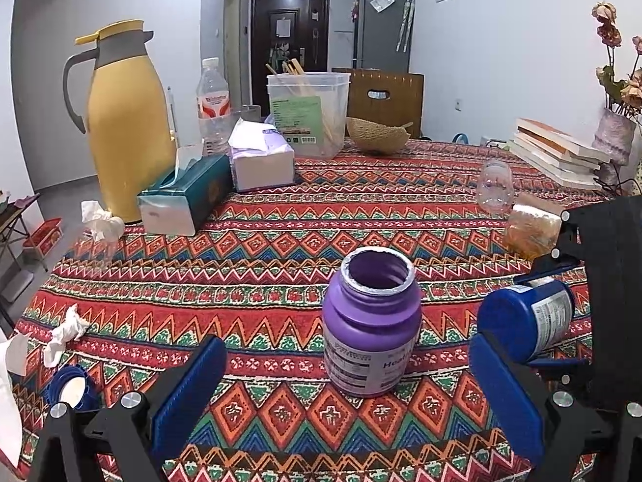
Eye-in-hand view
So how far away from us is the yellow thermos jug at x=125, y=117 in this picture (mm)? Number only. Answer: 302
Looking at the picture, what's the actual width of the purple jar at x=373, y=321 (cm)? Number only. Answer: 5.8
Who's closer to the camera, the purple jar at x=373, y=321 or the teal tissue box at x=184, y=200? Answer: purple jar
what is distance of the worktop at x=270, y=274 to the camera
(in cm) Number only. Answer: 31.0
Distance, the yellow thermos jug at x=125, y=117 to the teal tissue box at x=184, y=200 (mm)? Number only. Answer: 163
